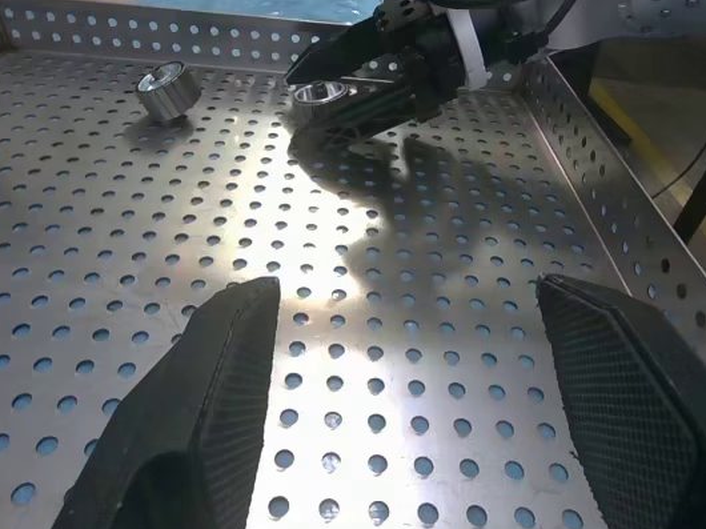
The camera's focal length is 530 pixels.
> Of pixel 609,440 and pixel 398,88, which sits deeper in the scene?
Pixel 398,88.
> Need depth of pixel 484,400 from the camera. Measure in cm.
Around 19.3 centimeters.
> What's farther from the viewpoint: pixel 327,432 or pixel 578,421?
Pixel 327,432.
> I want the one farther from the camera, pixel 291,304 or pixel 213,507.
Pixel 291,304.
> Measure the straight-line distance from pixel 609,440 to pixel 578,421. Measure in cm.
Around 1.1 centimeters.
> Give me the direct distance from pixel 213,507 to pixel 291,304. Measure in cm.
Around 15.6 centimeters.
